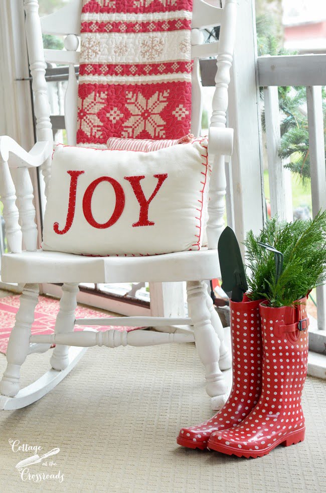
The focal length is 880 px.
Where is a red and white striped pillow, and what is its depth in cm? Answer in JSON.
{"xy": [144, 143], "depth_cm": 248.8}
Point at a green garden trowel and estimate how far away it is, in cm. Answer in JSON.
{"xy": [231, 266], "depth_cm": 214.9}
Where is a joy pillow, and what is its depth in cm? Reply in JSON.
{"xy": [126, 201], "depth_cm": 228.4}
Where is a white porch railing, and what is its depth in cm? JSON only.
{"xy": [278, 173], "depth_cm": 278.3}
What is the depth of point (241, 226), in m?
2.765
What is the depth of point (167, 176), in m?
2.274
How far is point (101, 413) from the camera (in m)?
2.396
